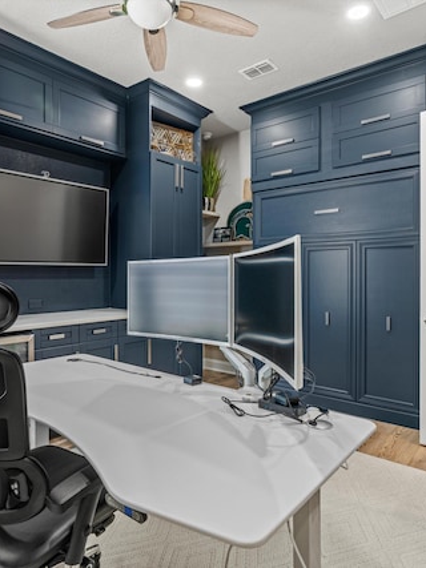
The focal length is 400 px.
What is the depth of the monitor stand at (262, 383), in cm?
148.7
